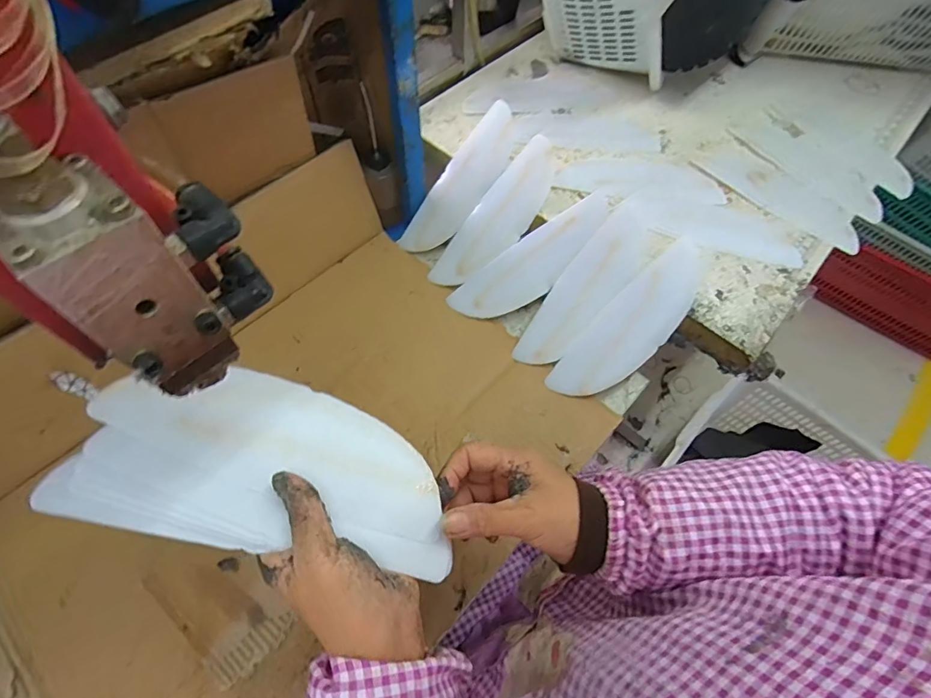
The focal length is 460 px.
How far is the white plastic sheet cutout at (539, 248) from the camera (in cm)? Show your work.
Edges: (454, 310), (607, 199)
Real size: about 22.8 cm
Apparent size = sqrt((607 - 454)^2 + (310 - 199)^2) = 189 px
Depth = focal length * real size / apparent size = 460 * 22.8 / 189 = 55.5 cm
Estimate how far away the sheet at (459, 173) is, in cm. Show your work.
Edges: (511, 110), (404, 250)
Real size: about 23.0 cm
Apparent size = sqrt((511 - 404)^2 + (250 - 110)^2) = 176 px
Depth = focal length * real size / apparent size = 460 * 23.0 / 176 = 60.1 cm
